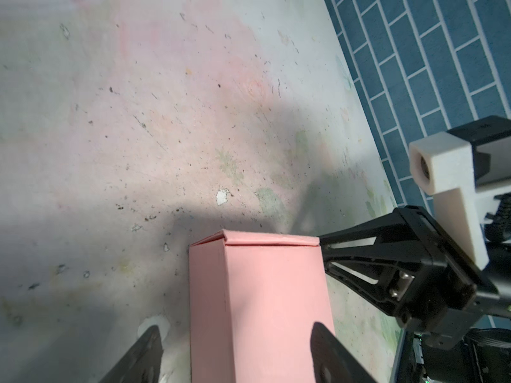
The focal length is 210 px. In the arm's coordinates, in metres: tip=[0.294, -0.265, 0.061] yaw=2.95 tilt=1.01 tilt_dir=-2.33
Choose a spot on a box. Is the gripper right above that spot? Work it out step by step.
Box: at (258, 289)
Spot straight below the gripper: (174, 321)
Offset right in the image ≈ 0.029 m
Offset up in the image ≈ 0.017 m
Image right, in the arm's axes = (cos(yaw), sin(yaw)) = (cos(2.95), sin(2.95)) = (-0.982, 0.190)
Image up, in the arm's axes = (-sin(yaw), cos(yaw)) = (-0.190, -0.982)
Move = offset right · image right + offset up · image up = 0.029 · (-0.982, 0.190) + 0.017 · (-0.190, -0.982) = (-0.032, -0.011) m
Target = tip + move = (0.294, -0.265) + (-0.032, -0.011) = (0.262, -0.276) m
Length of the move = √((-0.032)² + (-0.011)²) = 0.034 m
Lined up (within 0.02 m)? 0.034 ≥ 0.02, so no
